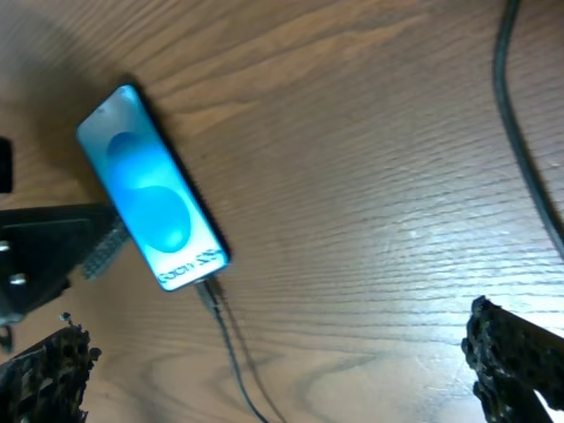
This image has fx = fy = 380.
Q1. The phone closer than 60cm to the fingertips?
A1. yes

